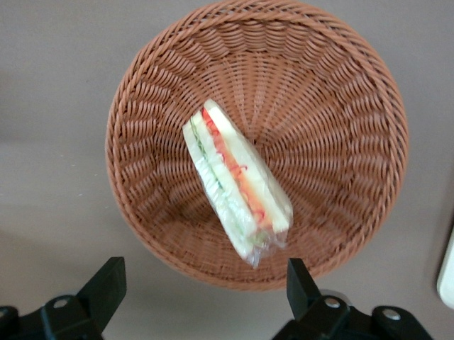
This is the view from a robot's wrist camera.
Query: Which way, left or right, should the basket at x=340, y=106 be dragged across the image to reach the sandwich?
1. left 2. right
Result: 1
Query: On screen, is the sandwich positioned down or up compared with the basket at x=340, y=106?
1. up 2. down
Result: 2
